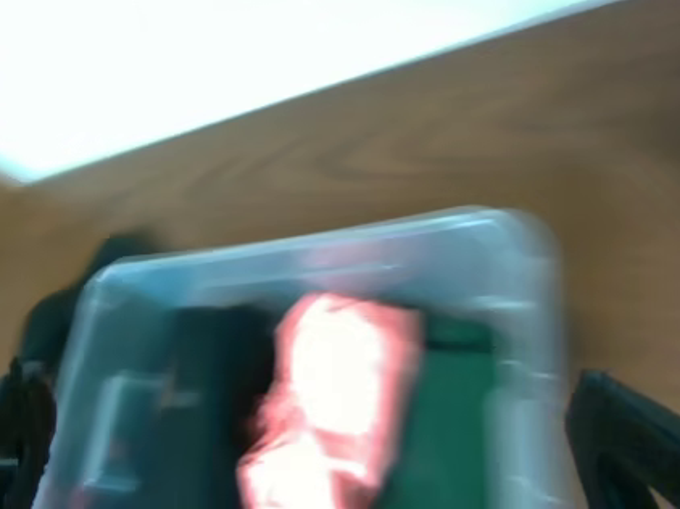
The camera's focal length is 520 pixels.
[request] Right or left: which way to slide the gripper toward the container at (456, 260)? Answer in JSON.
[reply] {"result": "right"}
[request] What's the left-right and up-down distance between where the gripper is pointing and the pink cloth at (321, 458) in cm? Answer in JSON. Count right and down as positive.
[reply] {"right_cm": 0.6, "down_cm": 21.8}
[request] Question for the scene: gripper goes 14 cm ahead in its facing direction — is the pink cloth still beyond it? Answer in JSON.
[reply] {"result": true}
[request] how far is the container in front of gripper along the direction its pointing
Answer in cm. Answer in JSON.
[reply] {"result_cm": 20.9}
